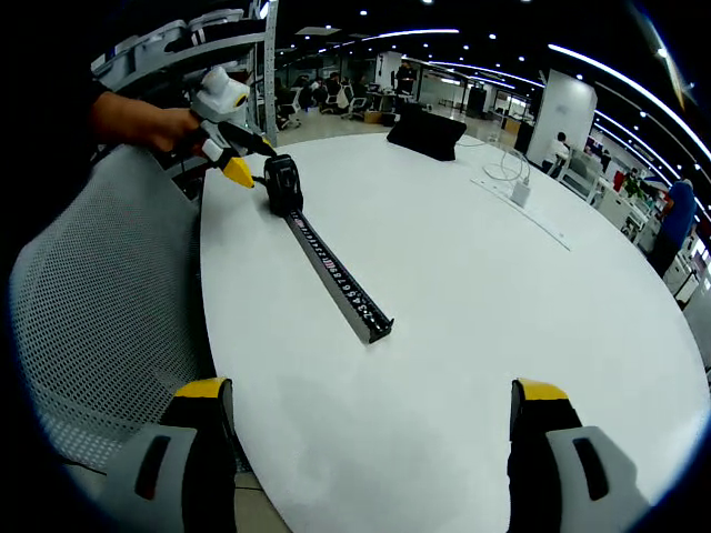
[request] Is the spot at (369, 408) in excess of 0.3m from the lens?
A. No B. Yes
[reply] A
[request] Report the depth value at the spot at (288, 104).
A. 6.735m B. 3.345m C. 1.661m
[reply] B
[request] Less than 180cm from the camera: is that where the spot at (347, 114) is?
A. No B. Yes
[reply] A
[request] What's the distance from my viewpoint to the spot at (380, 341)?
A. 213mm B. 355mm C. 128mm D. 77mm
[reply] A
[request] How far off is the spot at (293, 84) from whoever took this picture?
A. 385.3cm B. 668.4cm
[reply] A
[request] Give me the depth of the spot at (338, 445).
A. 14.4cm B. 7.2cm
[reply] A
